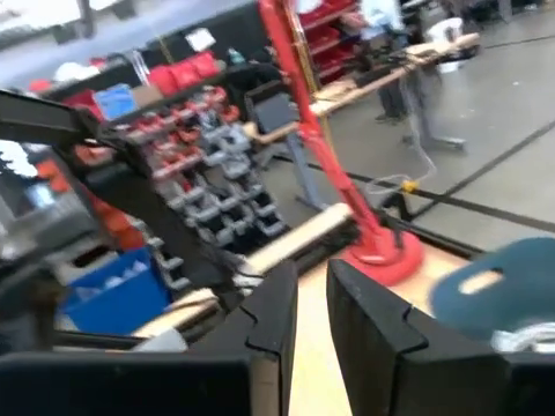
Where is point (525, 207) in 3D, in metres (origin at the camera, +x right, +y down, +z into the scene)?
(1.346, -0.003, 2.028)

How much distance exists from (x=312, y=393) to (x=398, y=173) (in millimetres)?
2636

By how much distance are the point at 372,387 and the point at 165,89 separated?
226.6 centimetres

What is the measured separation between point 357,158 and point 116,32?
3.197m

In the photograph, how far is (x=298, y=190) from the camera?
3.361 metres

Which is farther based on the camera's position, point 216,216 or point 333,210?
point 216,216

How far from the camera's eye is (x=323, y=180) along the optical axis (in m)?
3.370

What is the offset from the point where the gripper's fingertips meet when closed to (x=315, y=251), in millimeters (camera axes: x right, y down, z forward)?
(72, 76, 709)

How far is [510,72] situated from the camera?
12.907 ft

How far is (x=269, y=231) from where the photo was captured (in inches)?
99.86

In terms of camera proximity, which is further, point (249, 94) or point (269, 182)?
point (269, 182)

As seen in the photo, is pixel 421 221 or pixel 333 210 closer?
pixel 333 210

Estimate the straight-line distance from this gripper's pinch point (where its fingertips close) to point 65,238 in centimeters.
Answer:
19.8

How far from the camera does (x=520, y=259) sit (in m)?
0.464

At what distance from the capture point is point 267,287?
8.4 cm

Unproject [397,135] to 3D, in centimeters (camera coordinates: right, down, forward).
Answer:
(116.6, -70.5, 366.0)

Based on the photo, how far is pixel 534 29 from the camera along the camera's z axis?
4773mm

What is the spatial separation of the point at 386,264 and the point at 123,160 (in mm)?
468

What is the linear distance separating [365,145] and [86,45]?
3.398m

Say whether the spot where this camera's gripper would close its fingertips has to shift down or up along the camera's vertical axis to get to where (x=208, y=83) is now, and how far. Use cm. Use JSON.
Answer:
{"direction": "up", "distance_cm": 75.6}

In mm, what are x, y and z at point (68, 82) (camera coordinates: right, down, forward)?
(-1947, -1170, 3442)

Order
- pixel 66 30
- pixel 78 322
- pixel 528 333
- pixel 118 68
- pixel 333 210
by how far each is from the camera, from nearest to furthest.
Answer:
pixel 528 333 → pixel 333 210 → pixel 78 322 → pixel 118 68 → pixel 66 30

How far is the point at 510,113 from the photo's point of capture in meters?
3.106

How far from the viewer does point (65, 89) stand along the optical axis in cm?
343.1

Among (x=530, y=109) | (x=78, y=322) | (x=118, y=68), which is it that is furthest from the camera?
(x=118, y=68)

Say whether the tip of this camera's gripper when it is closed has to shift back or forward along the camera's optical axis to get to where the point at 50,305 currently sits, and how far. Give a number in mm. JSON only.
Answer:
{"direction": "forward", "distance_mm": 134}

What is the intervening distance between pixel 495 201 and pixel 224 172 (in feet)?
5.308
